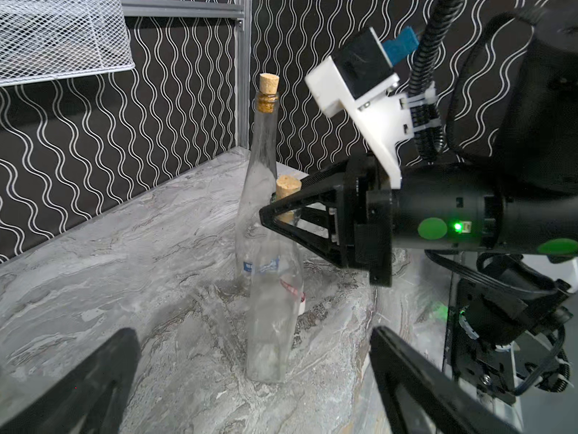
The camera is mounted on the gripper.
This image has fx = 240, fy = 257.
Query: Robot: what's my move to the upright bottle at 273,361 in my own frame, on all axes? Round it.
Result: 2 cm to the right, 22 cm down and 13 cm forward
